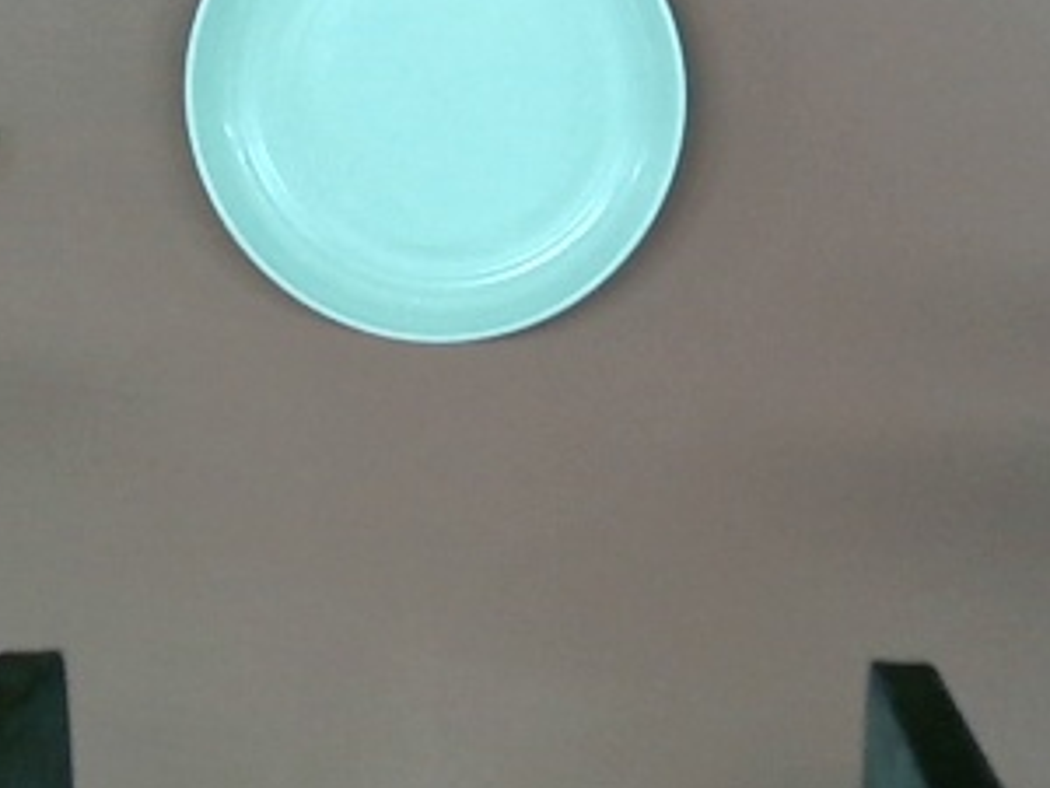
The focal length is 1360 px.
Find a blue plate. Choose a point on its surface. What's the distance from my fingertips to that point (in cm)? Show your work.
Where the fingertips would meet: pixel (479, 691), depth ≈ 16.4 cm
Blue plate: pixel (432, 50), depth ≈ 55.3 cm
Ahead = object depth - fingertip depth = 55.3 - 16.4 = 38.9 cm
Right of the fingertips ≈ -4.5 cm
Down from the fingertips ≈ -12.0 cm
Total distance = √(ahead² + right² + down²) = √(38.9² + (-4.5)² + (-12.0)²) = 41.0 cm
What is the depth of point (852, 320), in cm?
57.6
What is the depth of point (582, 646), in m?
0.61
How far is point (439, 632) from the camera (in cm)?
60.9
